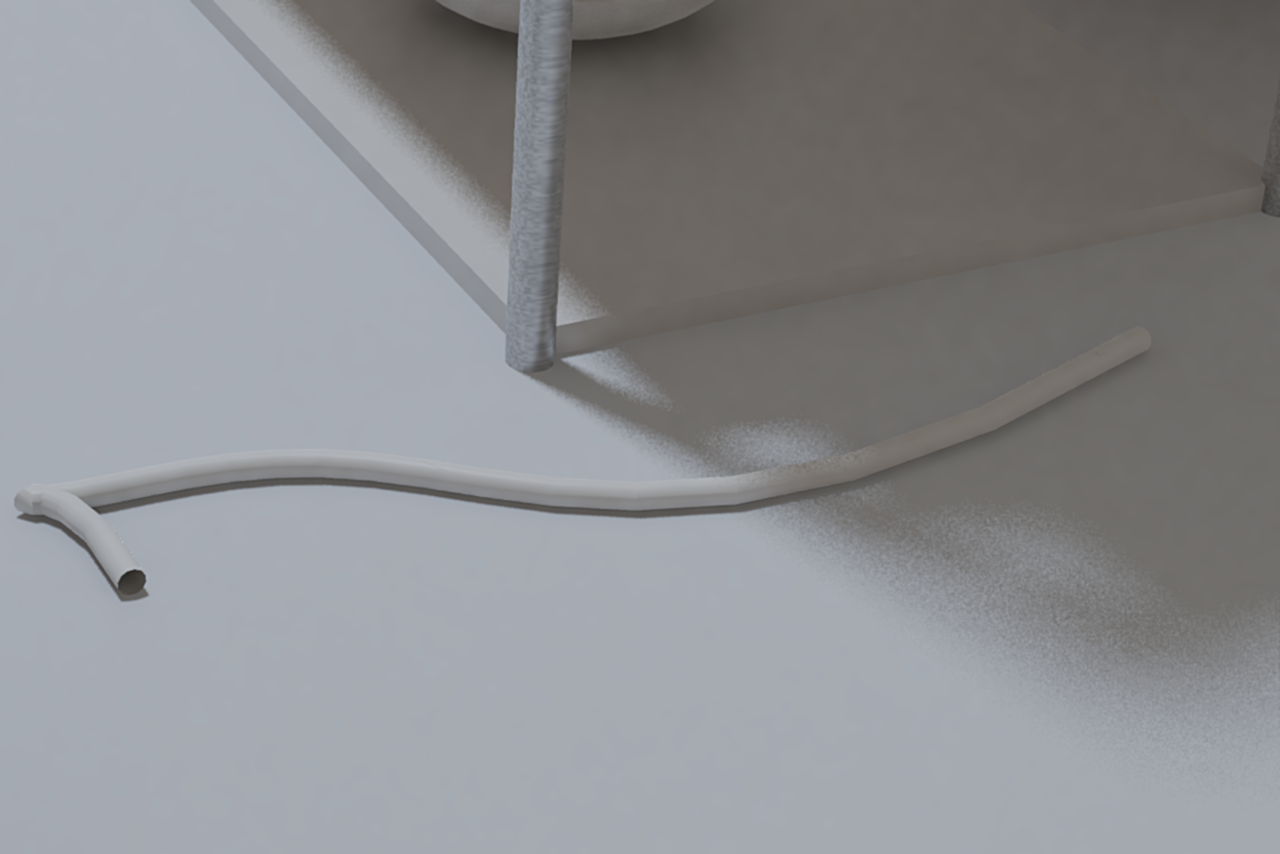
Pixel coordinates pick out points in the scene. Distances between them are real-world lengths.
What's the distance between the spot at pixel [844, 199] and the spot at pixel [744, 252]? Round it. Tell me briefly. -> I get 4cm.
Report the depth value at the spot at pixel [744, 252]. Round it. Tell me briefly. -> The depth is 75cm.
distance from camera to the spot at pixel [9, 15]? Round it. Tell me briefly. -> It's roughly 87cm from the lens.
Measure how far the spot at pixel [854, 761] and the spot at pixel [231, 108] are from each other. Round it. Tell me briefly. -> Somewhere around 32cm.
Which is the more distant of the spot at pixel [231, 108] and the spot at pixel [854, 761]? Tell me briefly. -> That would be the spot at pixel [231, 108].
Compute the depth of the spot at pixel [645, 162] in camera coordinates. Round it. Tell me briefly. -> 79cm, roughly.
What's the camera's distance to the spot at pixel [844, 199]? Round it. Tell me briefly. -> Roughly 78cm.
